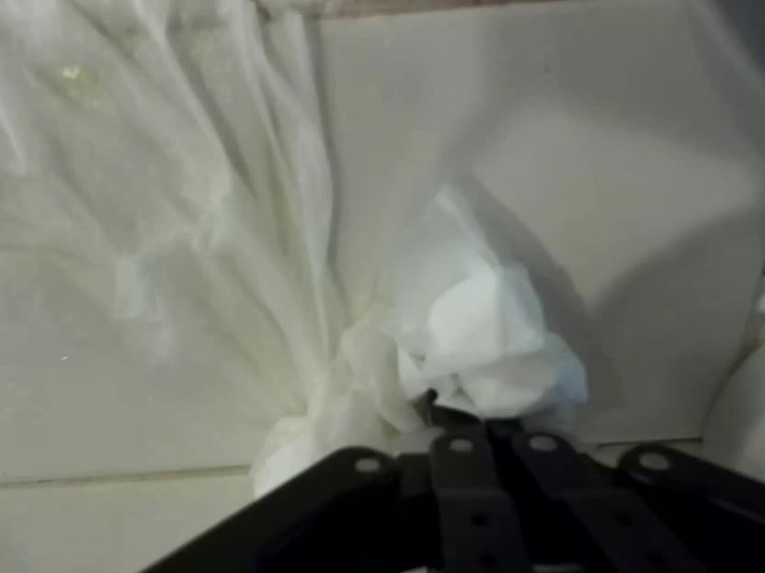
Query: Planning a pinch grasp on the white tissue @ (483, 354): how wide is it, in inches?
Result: To fit around the white tissue @ (483, 354), the fingers should spread 1.3 inches.
